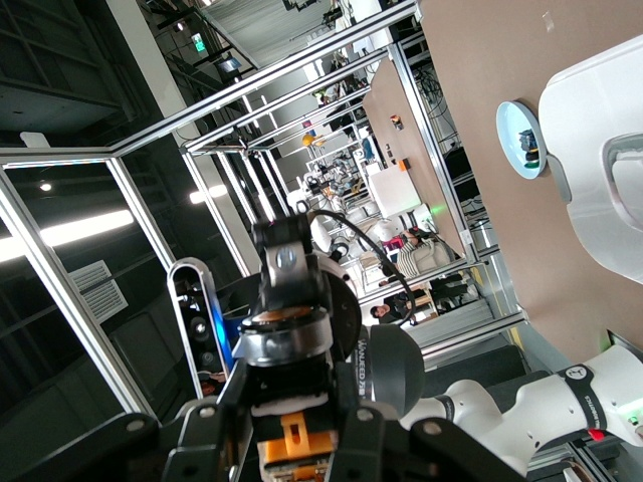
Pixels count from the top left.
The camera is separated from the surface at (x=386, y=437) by 11 centimeters.
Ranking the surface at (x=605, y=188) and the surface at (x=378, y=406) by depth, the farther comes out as the surface at (x=605, y=188).
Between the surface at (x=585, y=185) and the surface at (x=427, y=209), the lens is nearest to the surface at (x=585, y=185).
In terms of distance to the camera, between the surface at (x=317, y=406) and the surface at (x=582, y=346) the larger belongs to the surface at (x=582, y=346).
